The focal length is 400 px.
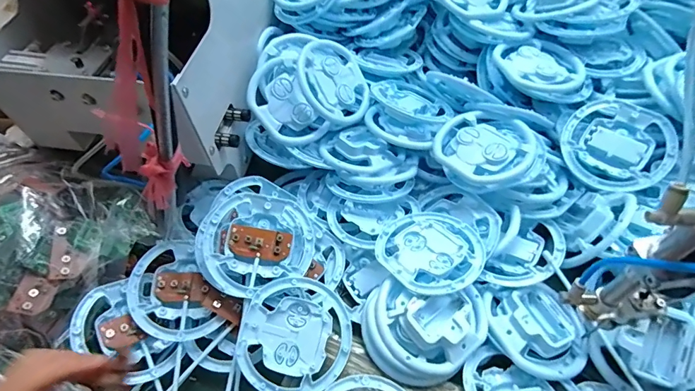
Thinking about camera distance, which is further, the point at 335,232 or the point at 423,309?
the point at 335,232

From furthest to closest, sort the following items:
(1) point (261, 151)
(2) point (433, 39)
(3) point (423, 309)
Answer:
(2) point (433, 39)
(1) point (261, 151)
(3) point (423, 309)

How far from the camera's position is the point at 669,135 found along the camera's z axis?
0.416m

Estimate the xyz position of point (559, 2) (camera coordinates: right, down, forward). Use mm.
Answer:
(258, -235, 482)

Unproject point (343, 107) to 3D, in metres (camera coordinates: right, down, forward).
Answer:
(-0.005, -0.107, 0.481)

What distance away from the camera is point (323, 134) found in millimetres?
484

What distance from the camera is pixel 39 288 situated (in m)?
0.372

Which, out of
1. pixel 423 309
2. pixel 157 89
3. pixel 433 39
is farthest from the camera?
pixel 433 39

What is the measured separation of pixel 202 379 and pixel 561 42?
572 mm

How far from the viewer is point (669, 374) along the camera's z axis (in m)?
0.329

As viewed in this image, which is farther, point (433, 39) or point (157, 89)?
point (433, 39)

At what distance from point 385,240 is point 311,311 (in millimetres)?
105

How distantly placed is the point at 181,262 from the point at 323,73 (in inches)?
10.49

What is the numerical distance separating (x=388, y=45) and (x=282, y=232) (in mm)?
306

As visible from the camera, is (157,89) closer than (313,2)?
Yes

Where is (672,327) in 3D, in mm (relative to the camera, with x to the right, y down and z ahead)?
(274, 112, 335)

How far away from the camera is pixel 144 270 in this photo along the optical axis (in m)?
0.403

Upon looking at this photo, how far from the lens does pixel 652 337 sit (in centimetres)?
33.9

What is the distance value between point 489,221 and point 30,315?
1.472 ft

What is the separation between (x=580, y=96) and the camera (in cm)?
46.5

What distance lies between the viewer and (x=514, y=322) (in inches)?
14.78

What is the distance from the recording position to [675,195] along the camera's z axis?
0.180 meters

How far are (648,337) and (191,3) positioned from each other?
565 mm
